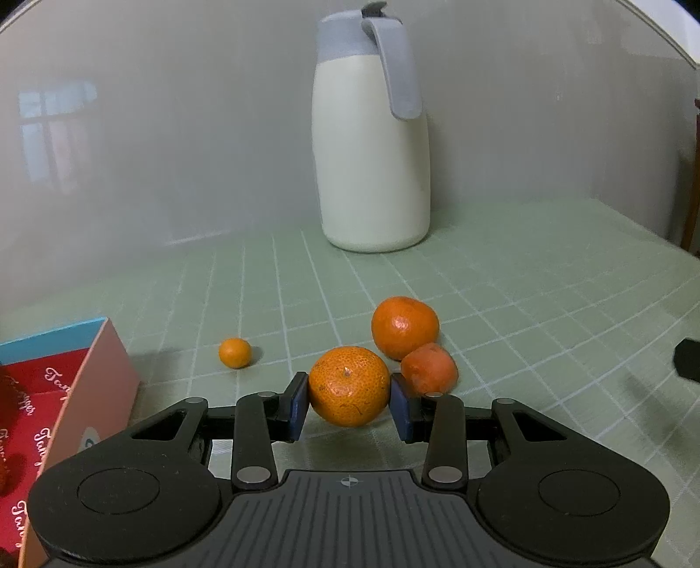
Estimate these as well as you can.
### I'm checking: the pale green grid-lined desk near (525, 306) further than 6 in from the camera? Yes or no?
Yes.

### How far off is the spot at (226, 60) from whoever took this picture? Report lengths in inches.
12.2 in.

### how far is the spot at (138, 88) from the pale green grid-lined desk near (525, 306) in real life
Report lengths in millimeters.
518 mm.

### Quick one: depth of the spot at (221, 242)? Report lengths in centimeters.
43.1 cm.

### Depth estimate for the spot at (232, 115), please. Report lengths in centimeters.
35.0 cm.

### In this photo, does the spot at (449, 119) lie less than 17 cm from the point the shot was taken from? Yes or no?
No.

